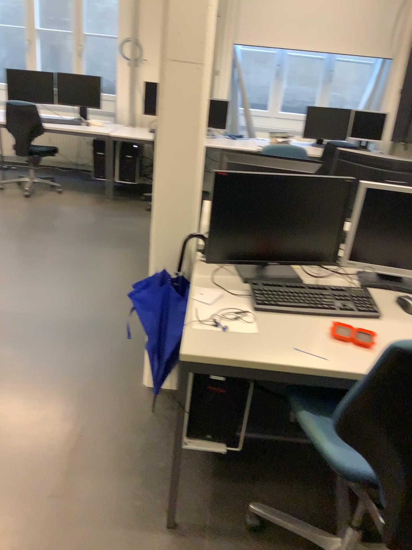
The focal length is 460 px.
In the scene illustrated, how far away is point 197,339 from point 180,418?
0.39 m

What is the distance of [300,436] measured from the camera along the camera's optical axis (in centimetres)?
197

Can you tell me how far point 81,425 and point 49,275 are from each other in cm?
158

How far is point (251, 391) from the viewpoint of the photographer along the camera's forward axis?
66.5 inches

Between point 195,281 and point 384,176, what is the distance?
105 cm

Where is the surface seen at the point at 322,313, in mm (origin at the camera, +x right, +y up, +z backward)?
(403, -154, -1579)

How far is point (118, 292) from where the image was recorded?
318 cm

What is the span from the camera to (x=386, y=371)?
37.8 inches

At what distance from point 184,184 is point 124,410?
3.49ft

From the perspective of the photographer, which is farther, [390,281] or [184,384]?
[390,281]

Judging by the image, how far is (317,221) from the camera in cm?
181

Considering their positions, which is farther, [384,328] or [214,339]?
[384,328]

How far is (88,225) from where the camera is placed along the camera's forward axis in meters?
4.35

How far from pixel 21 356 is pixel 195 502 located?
4.05ft

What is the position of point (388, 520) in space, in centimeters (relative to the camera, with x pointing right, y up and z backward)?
(43, -59, -108)

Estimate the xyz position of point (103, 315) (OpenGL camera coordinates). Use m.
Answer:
(-0.64, -0.29, -2.87)

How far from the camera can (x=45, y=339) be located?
2.56 meters

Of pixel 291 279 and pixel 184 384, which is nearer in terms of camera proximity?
pixel 184 384

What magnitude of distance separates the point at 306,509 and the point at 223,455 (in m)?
0.38

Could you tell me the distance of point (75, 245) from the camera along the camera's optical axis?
388 centimetres

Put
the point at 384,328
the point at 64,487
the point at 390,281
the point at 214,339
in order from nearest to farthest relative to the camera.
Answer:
1. the point at 214,339
2. the point at 384,328
3. the point at 64,487
4. the point at 390,281

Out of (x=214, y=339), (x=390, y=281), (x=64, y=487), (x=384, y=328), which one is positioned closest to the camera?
(x=214, y=339)

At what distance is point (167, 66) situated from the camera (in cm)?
172
